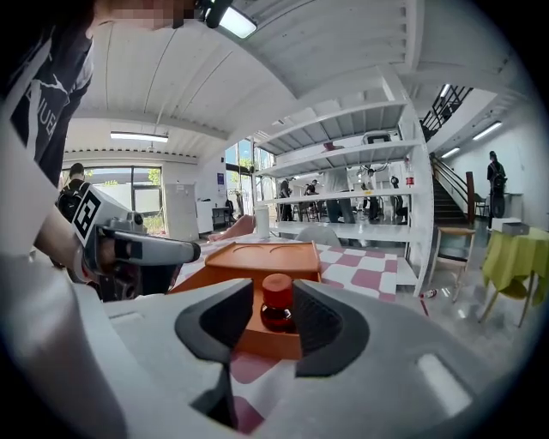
Find the real distance, not the image one, between the point at (307, 256) and the point at (310, 138).
A. 98 cm
B. 29 cm
C. 181 cm
D. 53 cm
C. 181 cm
Which of the point at (326, 178) or the point at (310, 138) is the shorter distance from the camera?
A. the point at (326, 178)
B. the point at (310, 138)
B. the point at (310, 138)
Does the point at (163, 174) appear deeper in the image than the point at (316, 225)?
A. No
B. Yes
B. Yes
i need the depth for the point at (196, 236)
A. 253 cm
B. 362 cm
C. 516 cm
B. 362 cm
How far off is the point at (161, 223) from whoever took this picture?
A. 654 cm
B. 1270 cm
C. 174 cm
D. 337 cm
D. 337 cm
Can you measure the point at (196, 236) to the point at (326, 178)?
A. 381 cm
B. 735 cm
A. 381 cm
How far back from the lens is the point at (307, 256)?
A. 57 cm
B. 84 cm
C. 39 cm
D. 26 cm
D. 26 cm
